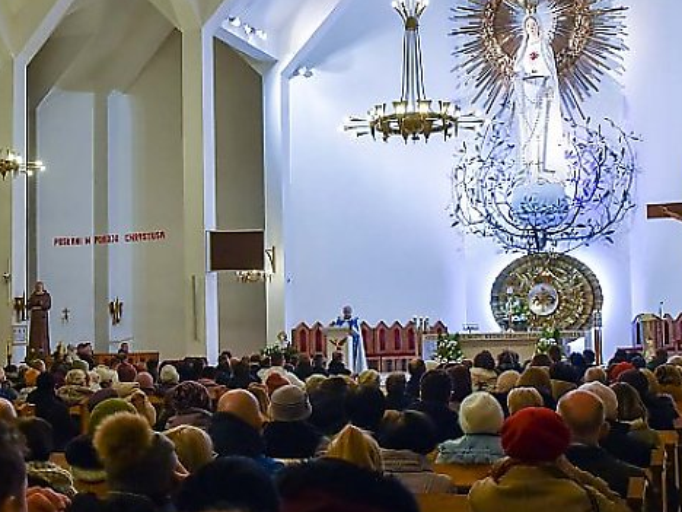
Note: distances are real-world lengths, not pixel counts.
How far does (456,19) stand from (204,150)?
5780 mm

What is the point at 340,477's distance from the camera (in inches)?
111

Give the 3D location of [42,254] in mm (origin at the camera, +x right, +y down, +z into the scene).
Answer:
(-4896, -23, 16855)

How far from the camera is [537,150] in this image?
17.1 meters

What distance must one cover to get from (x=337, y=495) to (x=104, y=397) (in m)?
3.42

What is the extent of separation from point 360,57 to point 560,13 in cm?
346

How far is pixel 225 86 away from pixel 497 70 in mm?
4618

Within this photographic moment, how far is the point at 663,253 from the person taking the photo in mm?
16620

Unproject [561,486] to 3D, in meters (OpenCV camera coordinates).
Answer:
(0.63, 0.66, 2.94)

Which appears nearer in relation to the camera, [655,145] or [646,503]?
[646,503]

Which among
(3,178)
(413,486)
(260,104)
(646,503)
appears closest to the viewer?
(646,503)

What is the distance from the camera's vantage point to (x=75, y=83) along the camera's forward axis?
1696 centimetres

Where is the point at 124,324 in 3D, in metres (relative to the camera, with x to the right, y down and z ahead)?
(-3.63, 1.15, 17.17)

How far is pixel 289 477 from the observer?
2.86m

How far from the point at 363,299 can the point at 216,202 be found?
3.06 meters

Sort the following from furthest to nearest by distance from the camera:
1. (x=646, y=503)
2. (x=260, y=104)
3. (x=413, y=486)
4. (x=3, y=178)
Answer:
(x=260, y=104)
(x=3, y=178)
(x=413, y=486)
(x=646, y=503)

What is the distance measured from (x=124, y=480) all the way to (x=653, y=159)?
15352 mm

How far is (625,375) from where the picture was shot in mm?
6444

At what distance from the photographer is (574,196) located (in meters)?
16.8

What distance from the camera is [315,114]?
60.0 ft

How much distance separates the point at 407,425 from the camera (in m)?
4.46

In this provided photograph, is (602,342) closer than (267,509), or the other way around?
(267,509)
